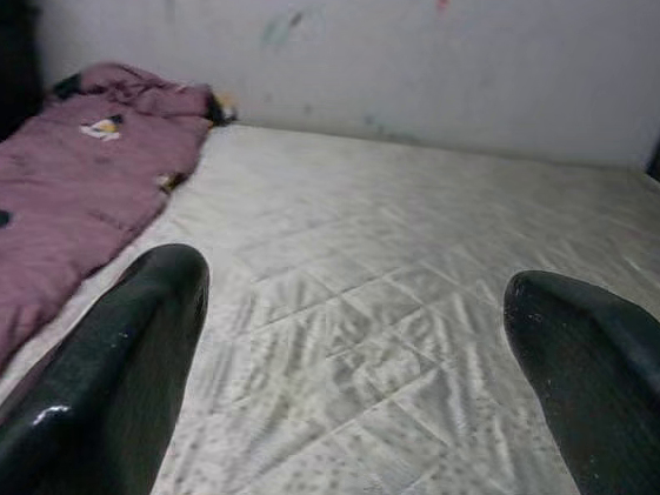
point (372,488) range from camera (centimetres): 47
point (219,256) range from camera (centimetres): 79
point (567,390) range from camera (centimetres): 8
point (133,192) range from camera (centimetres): 90
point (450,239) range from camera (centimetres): 92
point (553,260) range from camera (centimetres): 89
